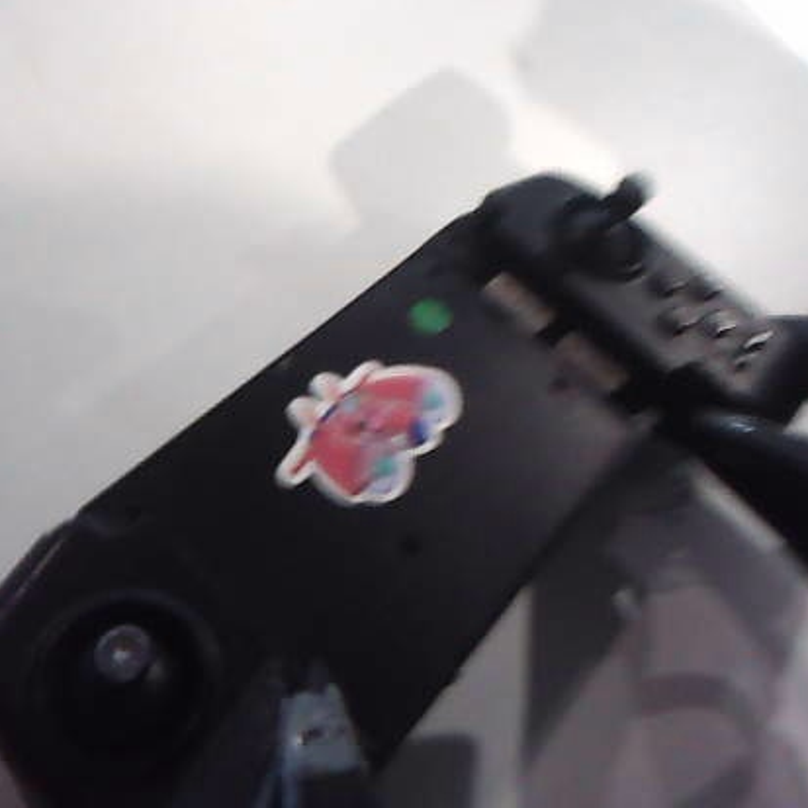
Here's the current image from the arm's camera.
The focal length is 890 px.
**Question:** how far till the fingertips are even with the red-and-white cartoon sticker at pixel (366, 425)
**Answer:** 11.4 cm.

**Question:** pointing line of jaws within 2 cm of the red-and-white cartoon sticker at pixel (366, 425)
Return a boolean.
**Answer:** False

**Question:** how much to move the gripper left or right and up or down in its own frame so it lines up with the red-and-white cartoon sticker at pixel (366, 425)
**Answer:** Right: 0.6 cm, down: 4.3 cm.

